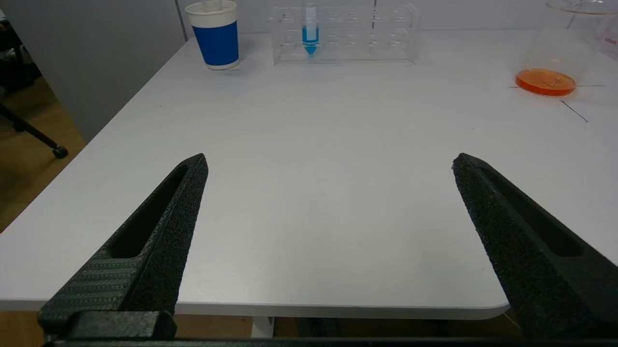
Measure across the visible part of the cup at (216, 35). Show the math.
Physical span ≈ 6.5 cm
Edges: (196, 37), (237, 33)
Span in the image = sqrt((237 - 196)^2 + (37 - 33)^2) = 41 px
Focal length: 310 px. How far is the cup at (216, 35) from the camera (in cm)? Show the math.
Distance from the camera = focal length * physical span / span in the image = 310 * 6.5 / 41 = 49.1 cm
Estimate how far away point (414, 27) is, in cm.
54.6
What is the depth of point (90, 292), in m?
0.07
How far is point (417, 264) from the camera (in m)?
0.24
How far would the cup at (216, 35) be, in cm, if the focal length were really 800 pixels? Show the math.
Distance from the camera = focal length * physical span / span in the image = 800 * 6.5 / 41 = 126.8 cm
